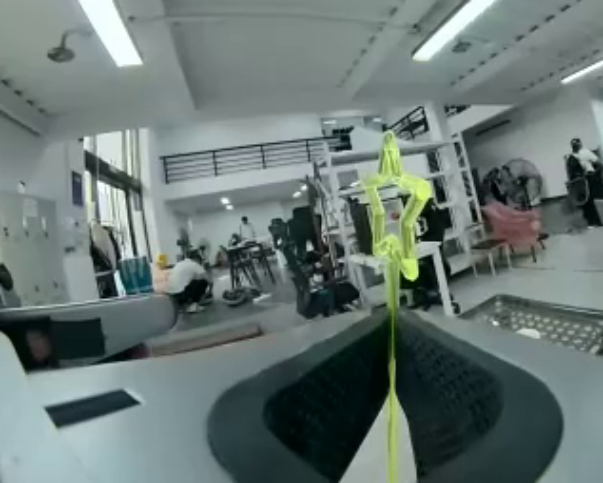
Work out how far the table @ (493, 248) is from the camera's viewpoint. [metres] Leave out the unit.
2.72
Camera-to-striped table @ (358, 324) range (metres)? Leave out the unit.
Not found
